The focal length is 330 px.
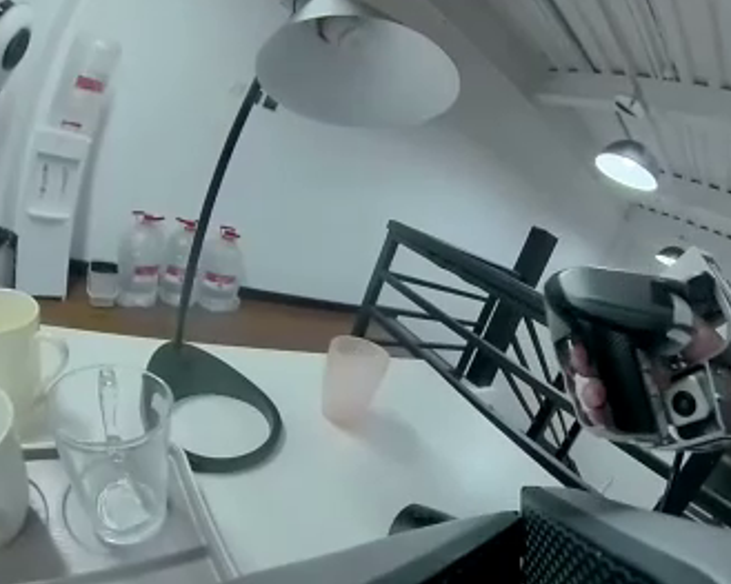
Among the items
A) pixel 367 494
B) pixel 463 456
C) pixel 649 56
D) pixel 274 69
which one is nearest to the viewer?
pixel 274 69

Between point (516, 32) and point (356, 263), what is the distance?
8.686ft

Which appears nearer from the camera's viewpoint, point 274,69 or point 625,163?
point 274,69

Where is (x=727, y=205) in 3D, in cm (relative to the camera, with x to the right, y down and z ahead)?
(373.1, -115.6, 219.8)

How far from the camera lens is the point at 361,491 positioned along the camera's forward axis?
0.331m

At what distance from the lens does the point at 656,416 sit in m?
0.150

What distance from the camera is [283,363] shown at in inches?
21.22

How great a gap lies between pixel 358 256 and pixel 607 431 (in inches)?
110.31

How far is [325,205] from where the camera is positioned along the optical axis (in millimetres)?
2735

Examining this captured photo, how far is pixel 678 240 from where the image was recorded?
9.838 ft

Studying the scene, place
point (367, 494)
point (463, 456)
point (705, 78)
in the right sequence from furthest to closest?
point (705, 78)
point (463, 456)
point (367, 494)

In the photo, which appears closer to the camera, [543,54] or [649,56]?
[649,56]

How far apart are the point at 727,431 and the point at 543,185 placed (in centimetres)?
377.2

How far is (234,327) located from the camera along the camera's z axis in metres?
2.275

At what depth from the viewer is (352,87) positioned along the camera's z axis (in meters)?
0.257

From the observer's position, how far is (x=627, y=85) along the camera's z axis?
6.916 ft

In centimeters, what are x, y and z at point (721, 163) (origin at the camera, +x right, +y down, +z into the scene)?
(324.1, -147.1, 197.0)

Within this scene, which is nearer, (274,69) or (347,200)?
(274,69)

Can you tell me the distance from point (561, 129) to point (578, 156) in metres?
0.430

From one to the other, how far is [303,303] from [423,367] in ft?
7.543

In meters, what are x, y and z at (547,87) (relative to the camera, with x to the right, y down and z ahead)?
(1.625, -2.147, 2.811)

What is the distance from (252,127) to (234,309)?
4.104ft

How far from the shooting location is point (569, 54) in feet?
7.950
